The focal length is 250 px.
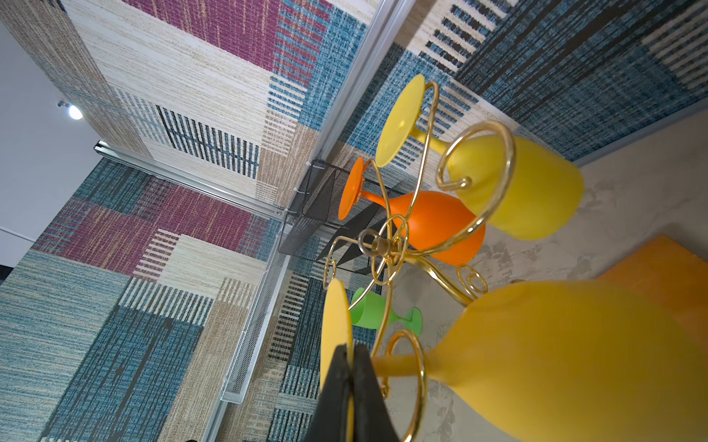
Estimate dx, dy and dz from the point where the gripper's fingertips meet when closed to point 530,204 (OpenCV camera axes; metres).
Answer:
(0.159, -0.062, 0.124)

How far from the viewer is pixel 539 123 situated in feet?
1.302

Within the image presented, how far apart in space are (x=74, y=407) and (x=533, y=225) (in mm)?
929

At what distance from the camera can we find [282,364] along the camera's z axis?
744 mm

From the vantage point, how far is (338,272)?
2.932ft

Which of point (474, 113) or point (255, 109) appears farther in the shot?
point (255, 109)

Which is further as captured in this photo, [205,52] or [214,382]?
[214,382]

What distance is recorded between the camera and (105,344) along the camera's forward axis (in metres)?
0.603

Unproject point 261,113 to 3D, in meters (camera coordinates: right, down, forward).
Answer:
(-0.174, -0.193, 0.491)

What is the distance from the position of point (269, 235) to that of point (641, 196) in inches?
33.12

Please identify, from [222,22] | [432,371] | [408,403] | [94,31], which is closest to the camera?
[432,371]

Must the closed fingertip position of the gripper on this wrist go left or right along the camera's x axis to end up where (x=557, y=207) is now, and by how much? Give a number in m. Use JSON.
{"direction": "right", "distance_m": 0.181}

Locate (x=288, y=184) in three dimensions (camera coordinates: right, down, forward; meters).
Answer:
(-0.177, -0.091, 0.710)

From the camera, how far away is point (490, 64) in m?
0.341

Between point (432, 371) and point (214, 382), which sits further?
point (214, 382)

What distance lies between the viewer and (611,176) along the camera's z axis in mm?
354

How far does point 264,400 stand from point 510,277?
69.6cm

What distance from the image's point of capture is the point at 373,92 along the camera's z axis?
41.4 cm

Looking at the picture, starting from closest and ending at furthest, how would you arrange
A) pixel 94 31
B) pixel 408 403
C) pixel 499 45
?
pixel 499 45 → pixel 94 31 → pixel 408 403

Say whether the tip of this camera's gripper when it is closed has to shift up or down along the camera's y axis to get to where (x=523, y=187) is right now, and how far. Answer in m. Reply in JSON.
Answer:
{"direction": "up", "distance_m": 0.076}

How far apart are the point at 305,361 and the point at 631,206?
0.798 m

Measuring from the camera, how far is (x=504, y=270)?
461 millimetres

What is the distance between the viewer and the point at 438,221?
0.970 feet

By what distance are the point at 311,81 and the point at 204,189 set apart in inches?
22.21

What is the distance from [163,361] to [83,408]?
154 millimetres

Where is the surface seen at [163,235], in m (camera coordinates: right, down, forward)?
(-0.542, 0.047, 0.722)

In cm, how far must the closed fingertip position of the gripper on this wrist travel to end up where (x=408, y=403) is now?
60.8
